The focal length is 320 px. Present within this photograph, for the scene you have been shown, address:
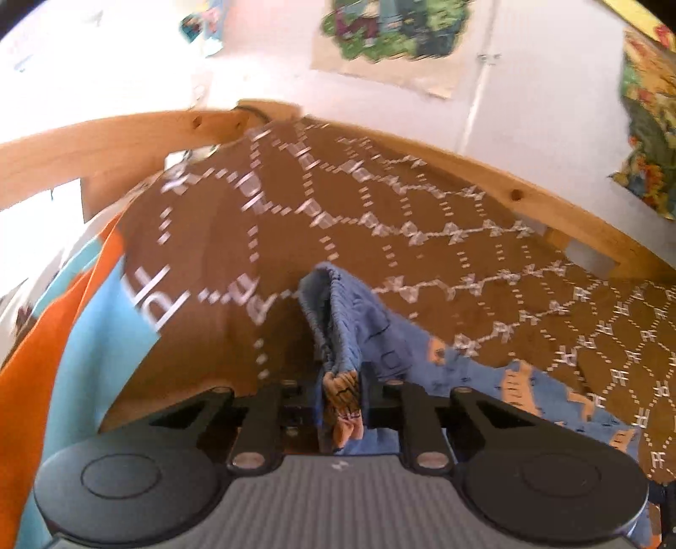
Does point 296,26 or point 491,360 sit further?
point 296,26

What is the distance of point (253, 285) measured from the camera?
192 millimetres

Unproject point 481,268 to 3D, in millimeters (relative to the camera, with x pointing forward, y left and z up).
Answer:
(372, -181, 30)

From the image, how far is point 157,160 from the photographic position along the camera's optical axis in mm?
313

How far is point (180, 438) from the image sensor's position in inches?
2.41

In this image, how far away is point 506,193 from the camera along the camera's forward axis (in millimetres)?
428

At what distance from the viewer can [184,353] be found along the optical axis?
0.142m

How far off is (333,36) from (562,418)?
0.657 meters

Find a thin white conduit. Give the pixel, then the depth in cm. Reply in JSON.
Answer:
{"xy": [477, 97], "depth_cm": 42.0}

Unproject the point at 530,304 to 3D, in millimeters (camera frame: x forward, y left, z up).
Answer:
(359, -250, -17)

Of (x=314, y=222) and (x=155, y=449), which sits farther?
(x=314, y=222)

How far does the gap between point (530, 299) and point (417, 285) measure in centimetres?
20.0

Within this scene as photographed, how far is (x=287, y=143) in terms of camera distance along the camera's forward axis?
0.900ft

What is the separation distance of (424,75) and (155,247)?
1.656 ft

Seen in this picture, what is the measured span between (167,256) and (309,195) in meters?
0.150

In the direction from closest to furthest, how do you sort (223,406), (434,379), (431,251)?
1. (223,406)
2. (434,379)
3. (431,251)

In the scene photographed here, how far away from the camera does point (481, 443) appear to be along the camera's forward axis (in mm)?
64

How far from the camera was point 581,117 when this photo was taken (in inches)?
14.58
